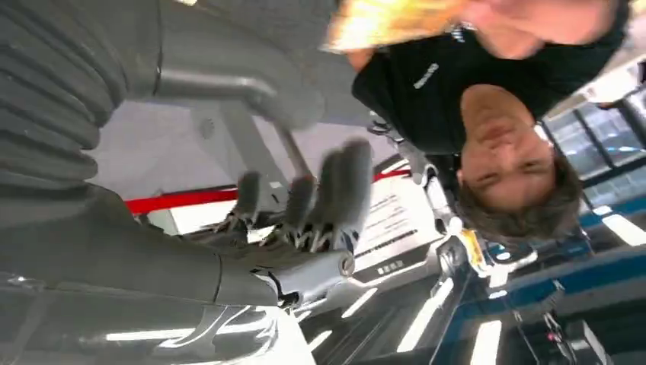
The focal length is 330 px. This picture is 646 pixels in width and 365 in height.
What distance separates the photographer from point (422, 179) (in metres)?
1.711
